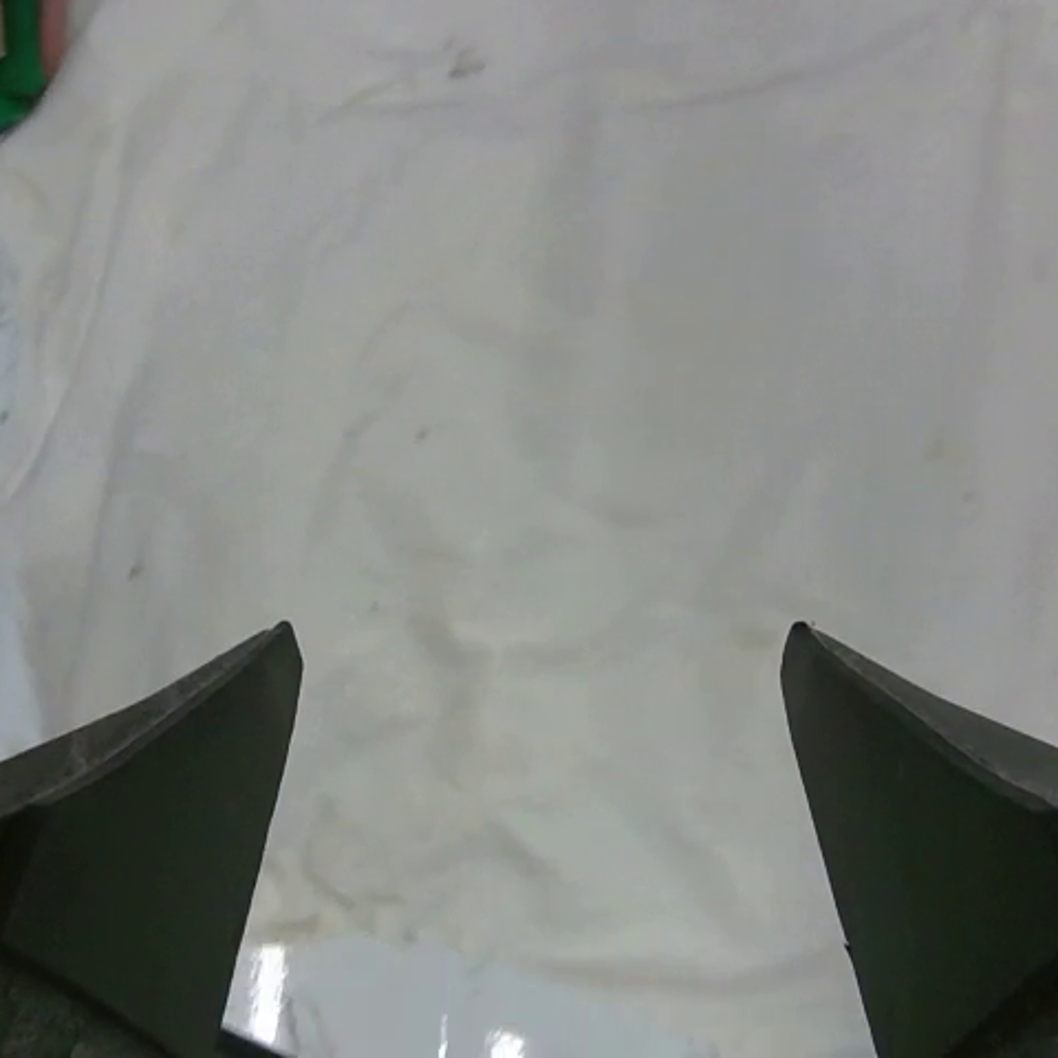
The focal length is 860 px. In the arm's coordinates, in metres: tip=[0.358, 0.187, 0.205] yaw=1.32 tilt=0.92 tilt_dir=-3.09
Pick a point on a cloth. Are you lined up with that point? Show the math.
Cloth: at (541, 351)
Spot straight below the gripper: (727, 582)
Error right in the picture: about -0.075 m
Error up in the picture: about 0.092 m
Picture right, in the arm's axes = (cos(yaw), sin(yaw)) = (cos(1.32), sin(1.32)) = (0.248, 0.969)
Picture up, in the arm's axes = (-sin(yaw), cos(yaw)) = (-0.969, 0.248)
Move = error right * picture right + error up * picture up = -0.075 * (0.248, 0.969) + 0.092 * (-0.969, 0.248) = (-0.108, -0.050) m
New position = tip + move = (0.358, 0.187) + (-0.108, -0.050) = (0.250, 0.137) m
Distance to move = sqrt((-0.108)^2 + (-0.050)^2) = 0.119 m
Lined up (within 0.02 m)? 0.119 >= 0.02, so no
